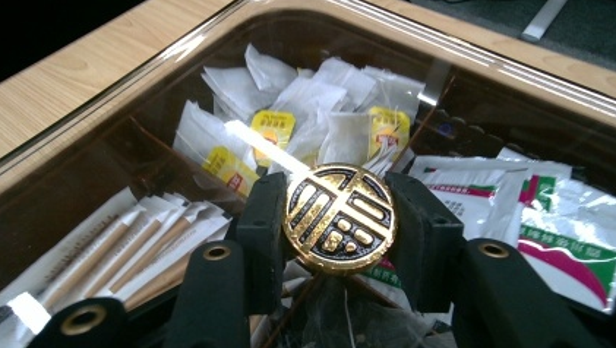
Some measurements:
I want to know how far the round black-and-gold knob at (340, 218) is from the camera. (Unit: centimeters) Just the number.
8.9

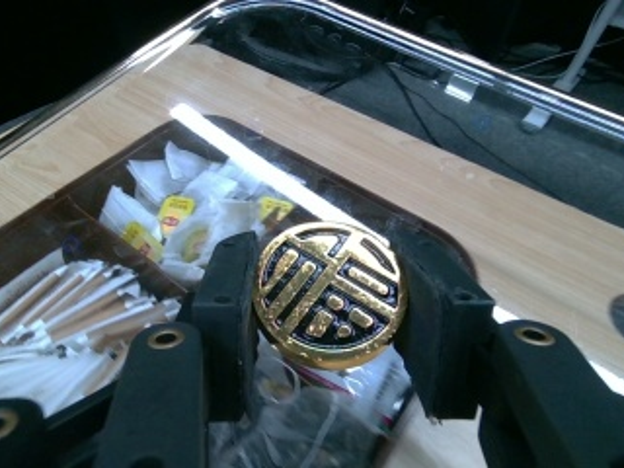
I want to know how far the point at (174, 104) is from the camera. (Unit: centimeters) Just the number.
43.9

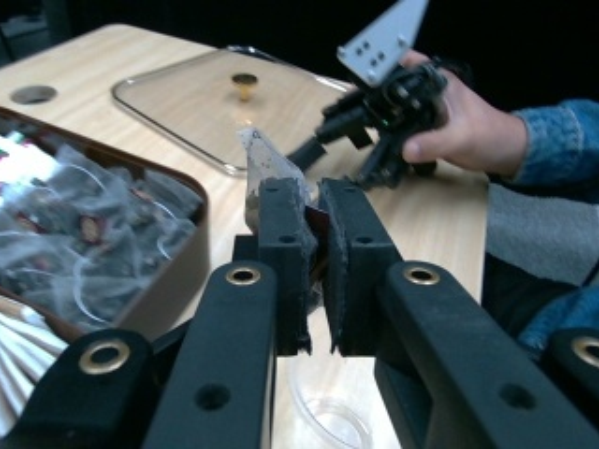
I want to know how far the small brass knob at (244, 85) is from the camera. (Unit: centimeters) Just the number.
48.2

